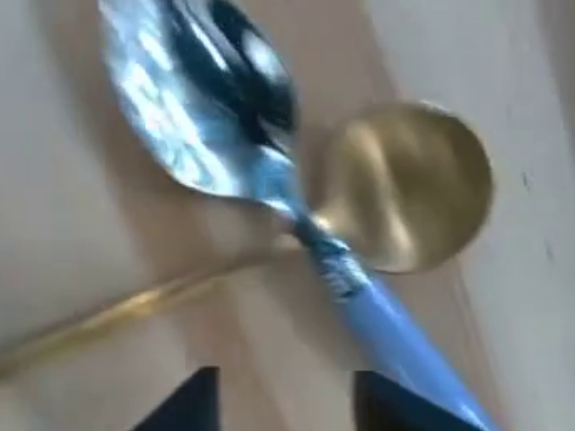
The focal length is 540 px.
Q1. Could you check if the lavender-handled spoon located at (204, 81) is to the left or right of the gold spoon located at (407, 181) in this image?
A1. left

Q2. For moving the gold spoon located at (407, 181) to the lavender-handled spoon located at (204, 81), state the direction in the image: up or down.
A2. up

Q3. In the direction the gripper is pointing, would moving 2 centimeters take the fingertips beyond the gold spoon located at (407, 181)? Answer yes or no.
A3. no

